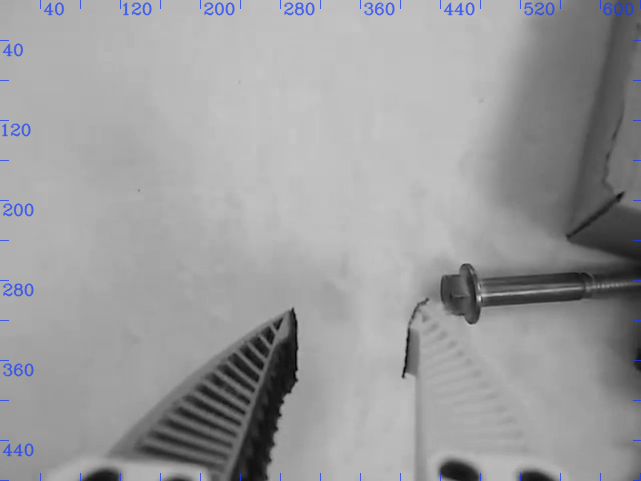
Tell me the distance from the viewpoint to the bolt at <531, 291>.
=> 16.9 centimetres.
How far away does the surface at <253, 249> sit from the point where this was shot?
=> Roughly 19.6 centimetres.
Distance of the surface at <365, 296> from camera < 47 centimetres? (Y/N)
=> Y
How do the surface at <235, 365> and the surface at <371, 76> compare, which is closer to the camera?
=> The surface at <235, 365>.
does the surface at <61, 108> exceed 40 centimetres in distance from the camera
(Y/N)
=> N
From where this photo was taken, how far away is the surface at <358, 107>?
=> Its depth is about 21.4 centimetres.
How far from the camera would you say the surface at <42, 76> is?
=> Somewhere near 22.6 centimetres.
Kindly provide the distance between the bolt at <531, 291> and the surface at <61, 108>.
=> Estimated: 22.6 centimetres.
